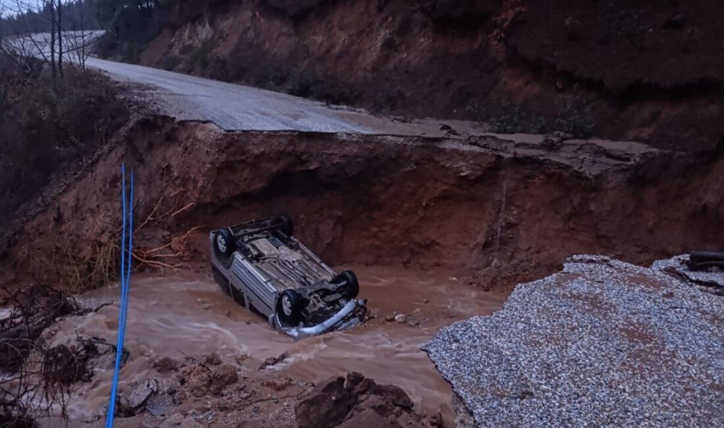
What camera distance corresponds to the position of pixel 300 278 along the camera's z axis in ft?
27.6

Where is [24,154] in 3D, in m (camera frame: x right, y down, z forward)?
(-6.77, -1.19, 12.73)

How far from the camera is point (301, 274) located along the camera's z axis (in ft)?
27.8

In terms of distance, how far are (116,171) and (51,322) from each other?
360 cm

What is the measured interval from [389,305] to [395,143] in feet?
10.2

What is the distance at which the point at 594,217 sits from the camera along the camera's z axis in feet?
33.7

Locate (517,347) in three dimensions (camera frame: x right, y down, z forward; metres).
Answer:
(1.31, 1.13, 5.37)

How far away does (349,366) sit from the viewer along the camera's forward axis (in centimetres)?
644

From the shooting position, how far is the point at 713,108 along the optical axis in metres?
10.8

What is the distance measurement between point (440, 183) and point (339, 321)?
13.5 feet

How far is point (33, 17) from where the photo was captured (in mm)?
24047

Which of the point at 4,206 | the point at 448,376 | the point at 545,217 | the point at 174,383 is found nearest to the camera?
the point at 448,376

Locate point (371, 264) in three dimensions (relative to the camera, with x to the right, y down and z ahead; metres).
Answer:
(0.17, 0.91, 11.45)

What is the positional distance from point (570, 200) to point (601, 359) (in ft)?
18.1

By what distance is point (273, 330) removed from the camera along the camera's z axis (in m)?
8.05

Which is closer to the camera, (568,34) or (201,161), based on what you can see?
(201,161)

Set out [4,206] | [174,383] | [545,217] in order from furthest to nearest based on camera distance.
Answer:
[4,206], [545,217], [174,383]

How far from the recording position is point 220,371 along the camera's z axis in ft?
19.6

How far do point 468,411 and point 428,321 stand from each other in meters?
4.08

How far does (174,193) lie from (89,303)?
2473 millimetres

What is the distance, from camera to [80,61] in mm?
16172

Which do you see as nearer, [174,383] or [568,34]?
[174,383]
